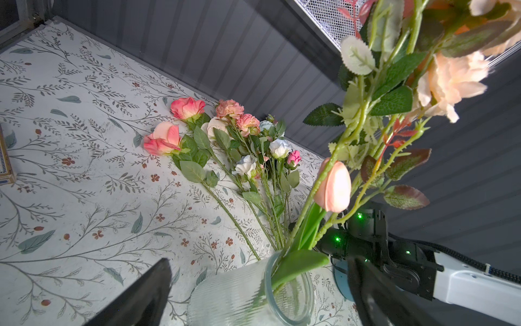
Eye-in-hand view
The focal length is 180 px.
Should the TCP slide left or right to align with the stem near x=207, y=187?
Left.

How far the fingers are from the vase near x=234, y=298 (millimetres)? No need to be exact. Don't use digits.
One hundred seventy-one millimetres.

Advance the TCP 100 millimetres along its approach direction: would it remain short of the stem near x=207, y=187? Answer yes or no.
Yes.

